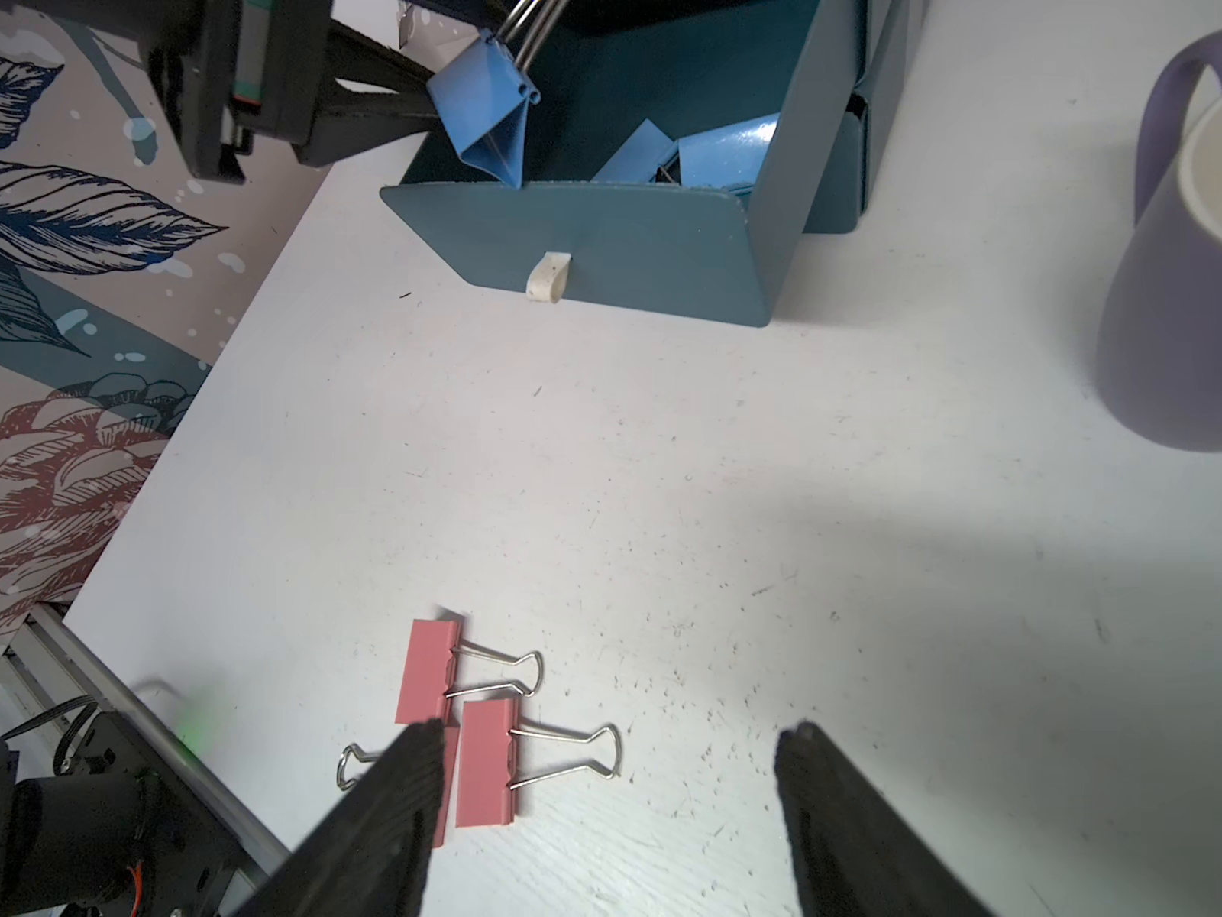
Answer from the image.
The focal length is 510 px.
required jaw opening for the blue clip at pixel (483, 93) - 1.4 inches
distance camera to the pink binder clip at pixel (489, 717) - 10.2 inches
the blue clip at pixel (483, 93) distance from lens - 7.3 inches
